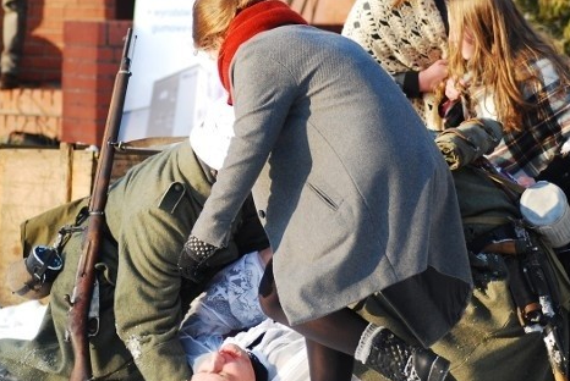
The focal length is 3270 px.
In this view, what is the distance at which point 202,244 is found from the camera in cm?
850

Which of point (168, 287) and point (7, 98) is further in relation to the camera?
point (7, 98)

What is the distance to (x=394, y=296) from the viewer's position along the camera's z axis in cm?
849

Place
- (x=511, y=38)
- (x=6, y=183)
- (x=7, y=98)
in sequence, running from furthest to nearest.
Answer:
(x=7, y=98)
(x=6, y=183)
(x=511, y=38)

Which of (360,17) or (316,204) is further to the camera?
(360,17)

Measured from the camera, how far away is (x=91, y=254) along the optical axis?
10.6 m

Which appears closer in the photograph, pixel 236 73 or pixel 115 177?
pixel 236 73

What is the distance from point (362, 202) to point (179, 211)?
2093 millimetres

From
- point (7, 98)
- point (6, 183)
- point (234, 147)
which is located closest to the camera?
point (234, 147)

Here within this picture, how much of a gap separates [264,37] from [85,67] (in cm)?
1137

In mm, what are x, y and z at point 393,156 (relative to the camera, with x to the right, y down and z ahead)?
(276, -86, 8349)

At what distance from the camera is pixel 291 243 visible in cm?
841

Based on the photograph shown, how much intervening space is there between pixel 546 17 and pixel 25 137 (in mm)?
3966

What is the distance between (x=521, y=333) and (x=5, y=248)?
5788 millimetres

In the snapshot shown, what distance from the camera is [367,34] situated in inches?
462

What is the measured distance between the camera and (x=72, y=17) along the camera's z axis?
2432cm

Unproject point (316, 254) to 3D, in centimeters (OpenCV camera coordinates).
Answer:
(8, 16, 830)

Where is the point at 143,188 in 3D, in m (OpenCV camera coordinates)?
(-0.46, -0.01, 10.60)

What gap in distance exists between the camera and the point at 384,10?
38.4 feet

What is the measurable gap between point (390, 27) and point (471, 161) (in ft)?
7.20

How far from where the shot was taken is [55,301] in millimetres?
10848

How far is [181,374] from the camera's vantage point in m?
10.2

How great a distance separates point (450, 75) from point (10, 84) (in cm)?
1330
